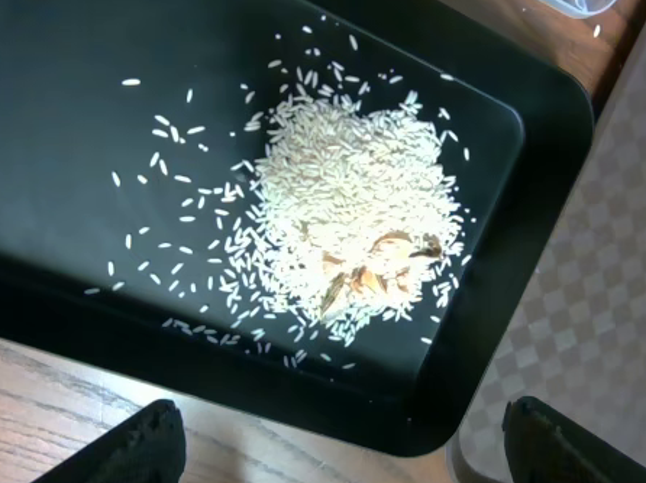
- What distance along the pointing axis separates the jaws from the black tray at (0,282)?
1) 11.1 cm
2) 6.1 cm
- 1)
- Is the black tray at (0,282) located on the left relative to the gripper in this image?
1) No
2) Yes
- 2)
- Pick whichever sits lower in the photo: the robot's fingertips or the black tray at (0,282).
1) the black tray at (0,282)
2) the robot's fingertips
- 2)
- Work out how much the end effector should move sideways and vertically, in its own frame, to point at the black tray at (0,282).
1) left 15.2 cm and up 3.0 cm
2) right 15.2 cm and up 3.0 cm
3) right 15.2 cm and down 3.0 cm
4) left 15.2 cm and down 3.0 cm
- 4)
